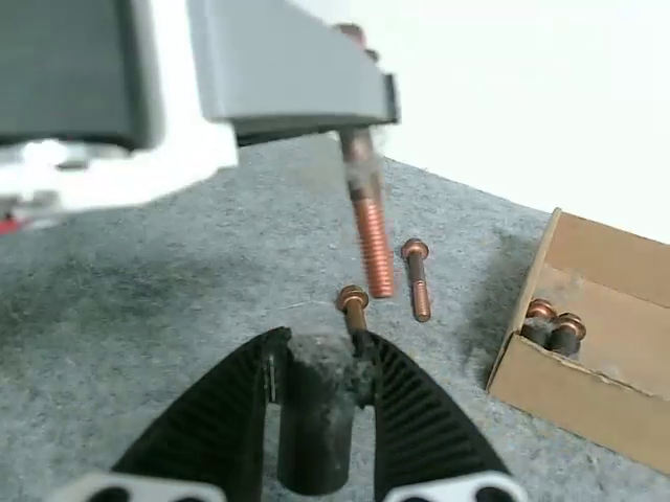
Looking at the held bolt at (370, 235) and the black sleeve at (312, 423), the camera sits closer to the black sleeve.
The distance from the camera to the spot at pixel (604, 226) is 13.3 inches.
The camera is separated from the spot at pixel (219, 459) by 3.1 inches.
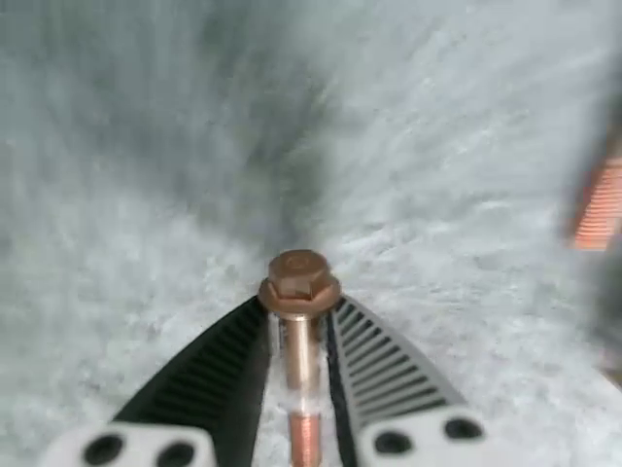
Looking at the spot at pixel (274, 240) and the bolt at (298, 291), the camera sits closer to the bolt at (298, 291).
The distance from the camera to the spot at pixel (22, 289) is 5.4 inches.
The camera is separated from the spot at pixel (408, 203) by 5.4 inches.
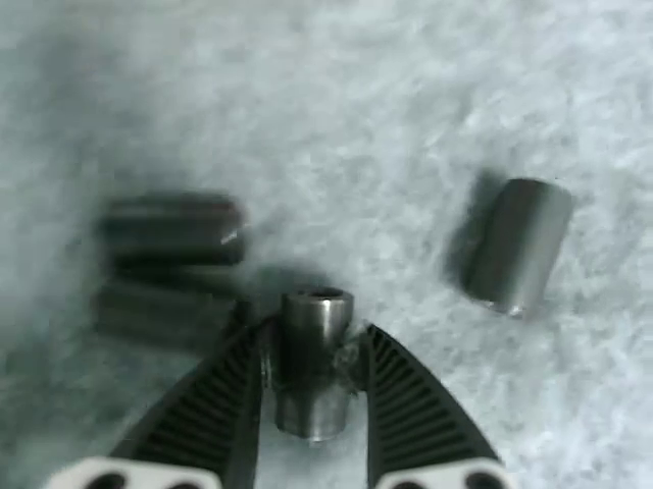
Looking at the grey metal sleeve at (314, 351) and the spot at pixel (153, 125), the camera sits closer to the grey metal sleeve at (314, 351).
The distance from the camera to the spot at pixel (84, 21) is 5.2 inches.
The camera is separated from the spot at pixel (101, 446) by 4.7 inches.
